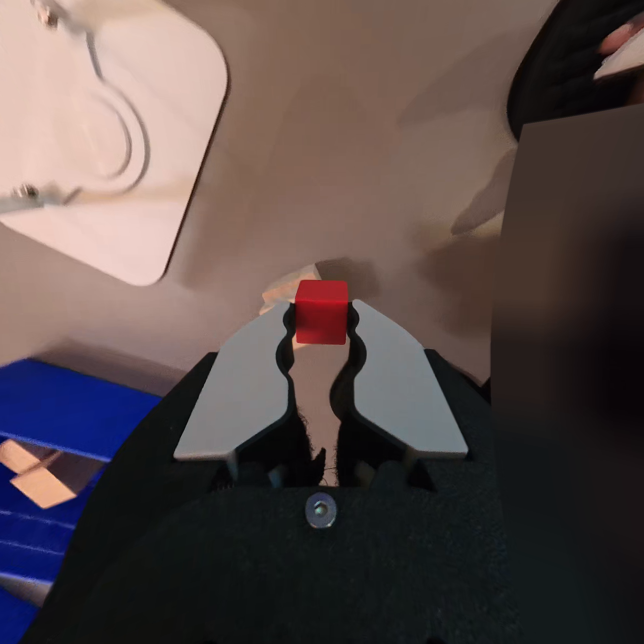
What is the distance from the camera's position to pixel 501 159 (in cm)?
24.6

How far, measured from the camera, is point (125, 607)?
0.130ft

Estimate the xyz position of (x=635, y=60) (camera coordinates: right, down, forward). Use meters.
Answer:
(0.149, -0.125, 0.129)

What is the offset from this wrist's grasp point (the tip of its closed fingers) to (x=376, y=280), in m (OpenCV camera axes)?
(0.058, -0.035, 0.141)

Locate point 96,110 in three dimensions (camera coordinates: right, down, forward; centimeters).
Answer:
(-18.4, -17.3, 22.0)

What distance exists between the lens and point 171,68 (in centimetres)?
21.8

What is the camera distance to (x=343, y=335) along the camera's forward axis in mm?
134

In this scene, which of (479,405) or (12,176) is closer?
(479,405)

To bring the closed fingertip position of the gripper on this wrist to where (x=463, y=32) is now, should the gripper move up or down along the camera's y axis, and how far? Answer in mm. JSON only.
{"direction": "up", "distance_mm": 221}

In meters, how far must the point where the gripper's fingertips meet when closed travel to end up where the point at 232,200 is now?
0.177

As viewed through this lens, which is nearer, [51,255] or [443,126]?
[443,126]

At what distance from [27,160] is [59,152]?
0.111 feet

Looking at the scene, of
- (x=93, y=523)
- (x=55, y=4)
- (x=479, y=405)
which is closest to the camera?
(x=93, y=523)

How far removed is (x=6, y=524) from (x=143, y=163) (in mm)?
447

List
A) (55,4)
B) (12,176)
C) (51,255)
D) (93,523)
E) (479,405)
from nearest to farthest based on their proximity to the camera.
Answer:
1. (93,523)
2. (479,405)
3. (55,4)
4. (12,176)
5. (51,255)

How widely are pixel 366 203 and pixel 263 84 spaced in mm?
129

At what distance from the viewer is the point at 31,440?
22.7cm

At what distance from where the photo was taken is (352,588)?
41 mm

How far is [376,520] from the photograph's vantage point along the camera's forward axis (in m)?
0.048

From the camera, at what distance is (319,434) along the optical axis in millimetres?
361

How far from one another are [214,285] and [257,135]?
14.7cm

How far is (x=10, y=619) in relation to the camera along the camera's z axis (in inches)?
17.56

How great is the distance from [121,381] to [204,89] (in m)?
0.319

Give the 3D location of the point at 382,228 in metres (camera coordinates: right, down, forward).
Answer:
(0.060, -0.092, 0.267)

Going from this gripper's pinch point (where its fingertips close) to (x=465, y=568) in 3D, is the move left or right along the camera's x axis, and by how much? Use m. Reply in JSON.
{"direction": "right", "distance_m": 0.023}

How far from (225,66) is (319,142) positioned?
0.093 meters

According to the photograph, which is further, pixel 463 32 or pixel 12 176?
pixel 12 176
